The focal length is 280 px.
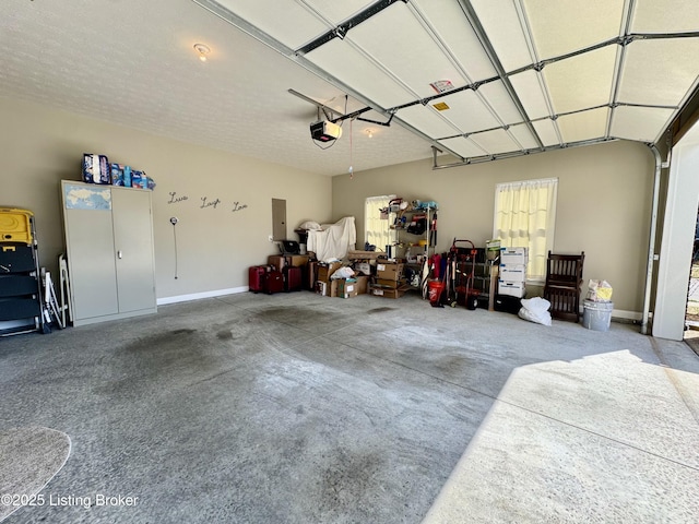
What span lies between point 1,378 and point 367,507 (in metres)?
3.52

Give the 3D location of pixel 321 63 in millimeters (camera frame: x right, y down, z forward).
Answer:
(-250, -1779, 2547)

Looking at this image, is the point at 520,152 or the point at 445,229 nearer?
the point at 520,152

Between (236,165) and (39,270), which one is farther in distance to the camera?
(236,165)

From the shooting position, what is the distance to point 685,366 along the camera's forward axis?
9.65 ft

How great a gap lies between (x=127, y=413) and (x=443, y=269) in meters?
5.48

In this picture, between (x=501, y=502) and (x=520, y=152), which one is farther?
(x=520, y=152)

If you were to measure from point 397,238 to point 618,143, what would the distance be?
13.9 feet

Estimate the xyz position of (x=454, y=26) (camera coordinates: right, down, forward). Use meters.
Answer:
(0.77, -1.73, 2.08)

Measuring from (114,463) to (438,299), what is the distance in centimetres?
503

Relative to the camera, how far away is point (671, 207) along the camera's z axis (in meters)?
3.63

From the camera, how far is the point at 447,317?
15.6 ft

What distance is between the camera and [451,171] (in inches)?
243

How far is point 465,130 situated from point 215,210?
5053 millimetres

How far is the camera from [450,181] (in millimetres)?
6215

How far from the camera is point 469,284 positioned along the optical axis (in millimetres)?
5426

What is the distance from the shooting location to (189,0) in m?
2.18

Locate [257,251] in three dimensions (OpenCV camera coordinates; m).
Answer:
(-2.26, -0.25, 6.93)

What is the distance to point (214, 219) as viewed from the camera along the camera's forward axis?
6117 mm

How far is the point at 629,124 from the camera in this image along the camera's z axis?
353 centimetres

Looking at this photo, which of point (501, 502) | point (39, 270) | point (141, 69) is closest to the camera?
point (501, 502)

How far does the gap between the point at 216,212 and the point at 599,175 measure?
712 cm

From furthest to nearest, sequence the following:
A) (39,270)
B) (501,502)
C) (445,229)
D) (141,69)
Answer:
(445,229) > (39,270) > (141,69) > (501,502)
